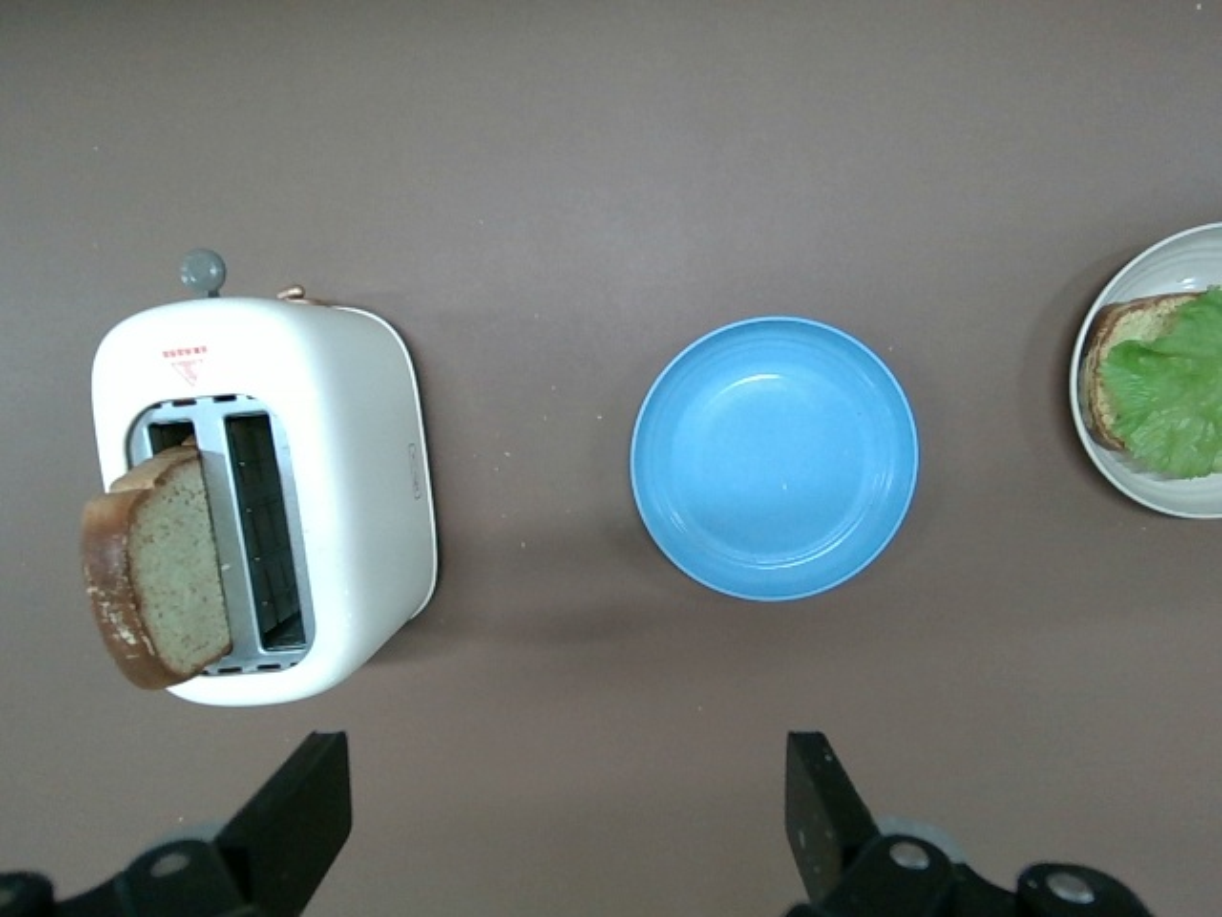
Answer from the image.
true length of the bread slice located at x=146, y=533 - 10.3 centimetres.
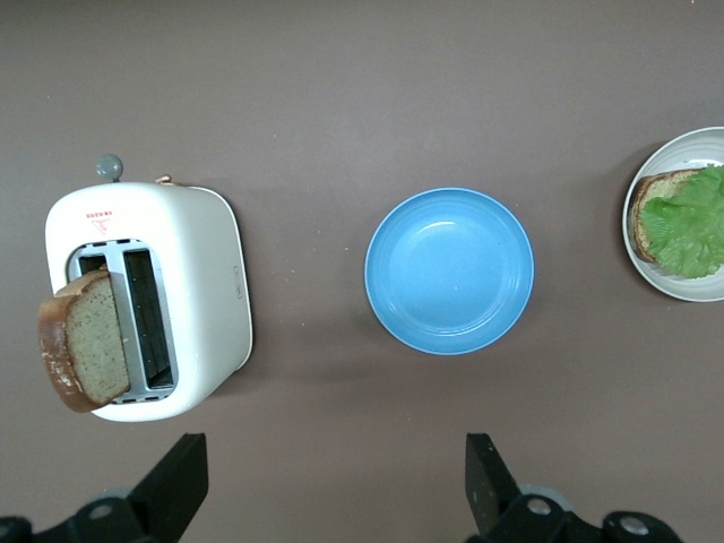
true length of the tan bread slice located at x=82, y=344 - 10.4 centimetres.
